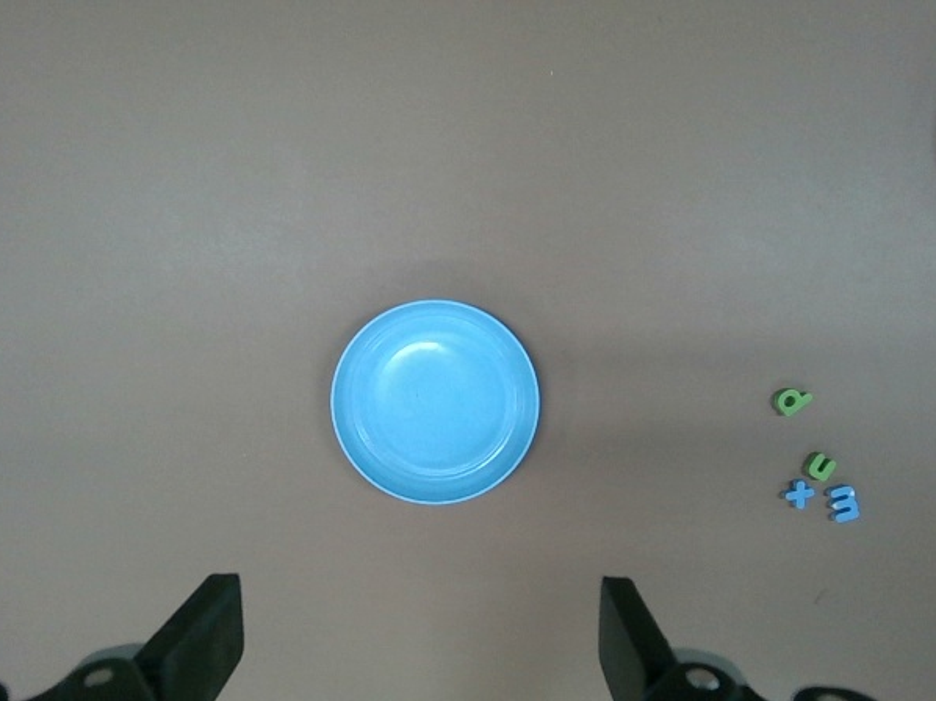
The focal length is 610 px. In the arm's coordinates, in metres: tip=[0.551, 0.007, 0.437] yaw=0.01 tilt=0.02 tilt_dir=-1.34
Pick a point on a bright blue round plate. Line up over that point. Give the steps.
Bright blue round plate: at (434, 384)
Spot straight below the gripper: (446, 395)
Offset right in the image ~ -0.013 m
Offset up in the image ~ 0.012 m
Image right, in the arm's axes = (cos(yaw), sin(yaw)) = (cos(0.01), sin(0.01)) = (1.000, 0.010)
Image up, in the arm's axes = (-sin(yaw), cos(yaw)) = (-0.010, 1.000)
Move = offset right * image right + offset up * image up = -0.013 * (1.000, 0.010) + 0.012 * (-0.010, 1.000) = (-0.013, 0.012) m
Target = tip + move = (0.551, 0.007) + (-0.013, 0.012) = (0.538, 0.019) m
Distance to move = sqrt((-0.013)**2 + 0.012**2) = 0.018 m
Lined up already (within 0.02 m)? 0.018 < 0.02, so yes
